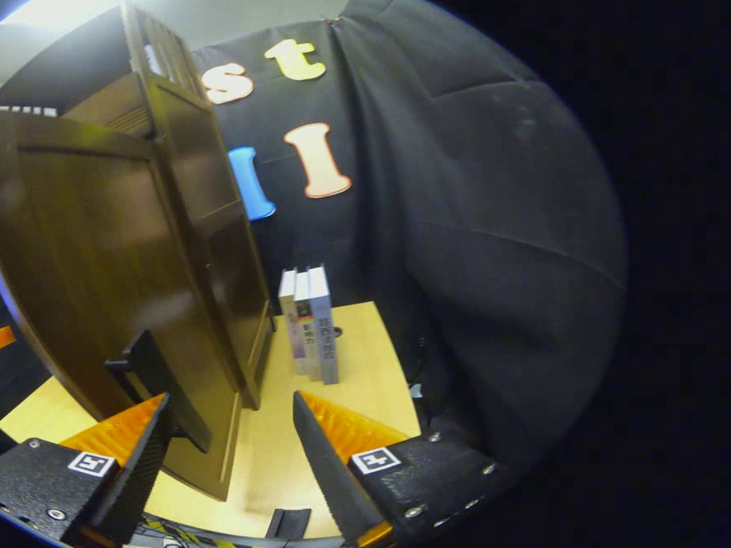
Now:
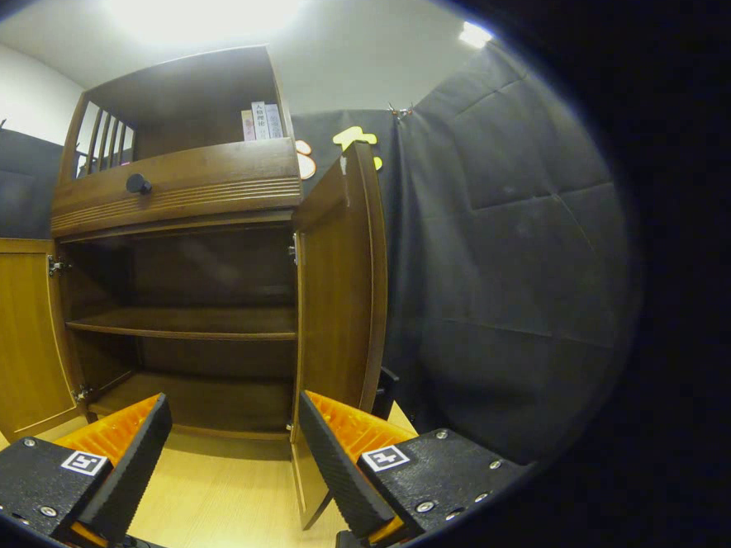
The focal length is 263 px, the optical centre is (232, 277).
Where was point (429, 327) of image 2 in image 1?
[415, 236]
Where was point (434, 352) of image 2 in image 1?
[426, 266]
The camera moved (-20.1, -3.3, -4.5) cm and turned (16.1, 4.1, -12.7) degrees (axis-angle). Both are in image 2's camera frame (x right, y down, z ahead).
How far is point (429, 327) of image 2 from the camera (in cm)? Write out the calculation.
In image 1: (415, 236)
Lens distortion: too large to triangulate
Depth by eye ~ 73.7 cm
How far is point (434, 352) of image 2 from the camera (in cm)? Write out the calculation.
In image 1: (426, 266)
Lens distortion: too large to triangulate
Depth by eye ~ 68.2 cm
